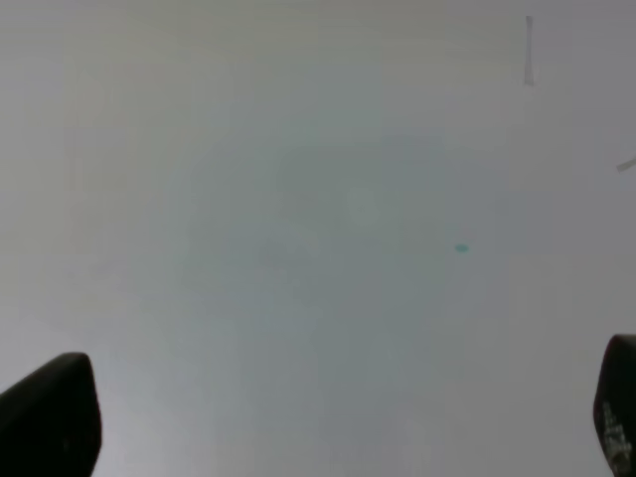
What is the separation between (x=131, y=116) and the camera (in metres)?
0.475

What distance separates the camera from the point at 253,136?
1.510 feet

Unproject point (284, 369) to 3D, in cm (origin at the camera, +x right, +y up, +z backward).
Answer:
(-1.8, -7.6, -34.2)

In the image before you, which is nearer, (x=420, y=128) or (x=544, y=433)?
(x=544, y=433)

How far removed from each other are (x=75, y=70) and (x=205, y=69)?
0.109 meters

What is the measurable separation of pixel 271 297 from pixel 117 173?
15.8cm

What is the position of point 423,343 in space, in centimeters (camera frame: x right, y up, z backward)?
(6.2, -6.3, -35.0)

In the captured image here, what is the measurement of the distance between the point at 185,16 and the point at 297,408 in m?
0.386

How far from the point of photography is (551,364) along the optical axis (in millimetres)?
340

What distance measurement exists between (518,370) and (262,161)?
226 millimetres

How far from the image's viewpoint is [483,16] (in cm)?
54.4

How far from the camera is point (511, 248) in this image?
391mm

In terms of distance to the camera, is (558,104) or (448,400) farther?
(558,104)

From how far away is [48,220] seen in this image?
41.4cm

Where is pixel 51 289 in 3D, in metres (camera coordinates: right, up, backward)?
(-0.165, -0.034, -0.379)

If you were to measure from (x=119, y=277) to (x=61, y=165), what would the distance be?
11.7 centimetres

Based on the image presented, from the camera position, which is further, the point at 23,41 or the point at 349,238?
the point at 23,41

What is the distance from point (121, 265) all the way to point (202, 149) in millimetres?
112

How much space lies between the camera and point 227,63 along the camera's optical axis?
51.3 cm

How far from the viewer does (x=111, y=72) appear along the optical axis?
1.671ft

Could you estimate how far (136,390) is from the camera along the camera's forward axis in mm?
336
